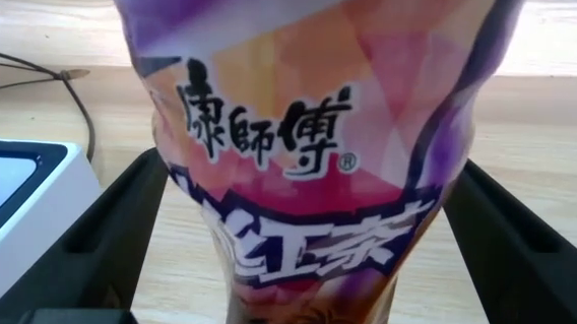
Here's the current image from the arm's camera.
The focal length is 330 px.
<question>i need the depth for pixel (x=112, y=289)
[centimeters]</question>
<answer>Around 7.5 centimeters</answer>
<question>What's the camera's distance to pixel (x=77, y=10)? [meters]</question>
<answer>Around 0.471 meters</answer>
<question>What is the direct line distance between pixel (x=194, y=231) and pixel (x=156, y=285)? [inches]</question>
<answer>Around 1.7 inches</answer>
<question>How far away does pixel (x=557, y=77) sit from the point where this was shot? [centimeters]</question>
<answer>Around 41.3 centimeters</answer>
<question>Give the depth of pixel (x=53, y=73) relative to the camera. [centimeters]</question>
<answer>Around 49.0 centimeters</answer>
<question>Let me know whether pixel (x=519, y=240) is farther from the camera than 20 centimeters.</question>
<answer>No</answer>
